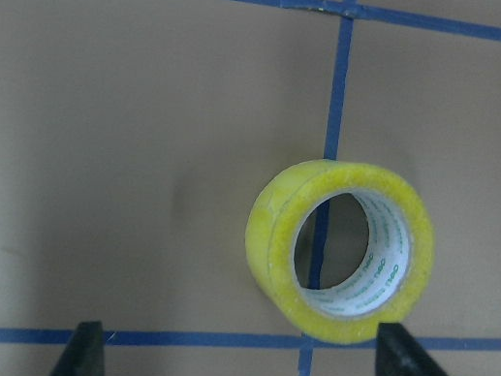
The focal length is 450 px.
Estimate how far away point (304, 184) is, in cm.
27.2
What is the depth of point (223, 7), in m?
0.304
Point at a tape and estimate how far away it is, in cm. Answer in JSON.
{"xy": [344, 313], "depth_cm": 28.3}
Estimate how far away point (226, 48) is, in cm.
30.6
